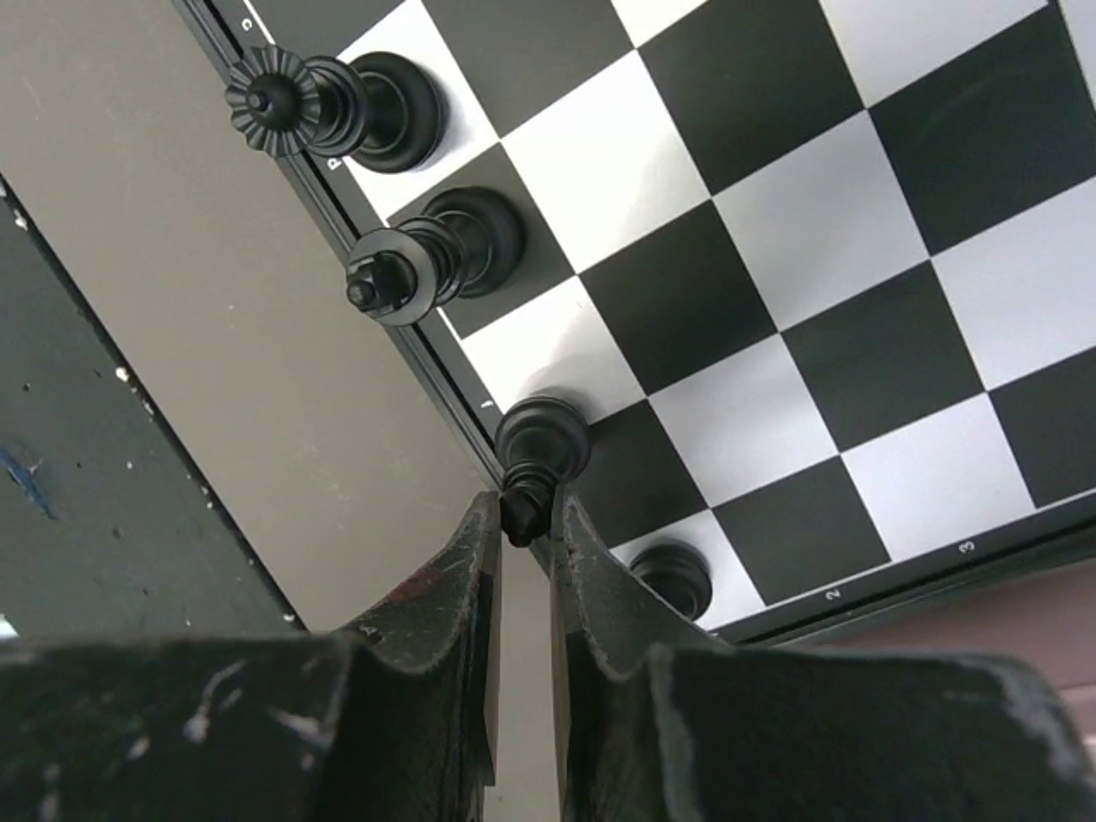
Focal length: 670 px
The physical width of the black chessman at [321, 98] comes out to 17 mm.
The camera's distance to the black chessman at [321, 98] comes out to 118 mm.
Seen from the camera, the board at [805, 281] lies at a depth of 155 mm.
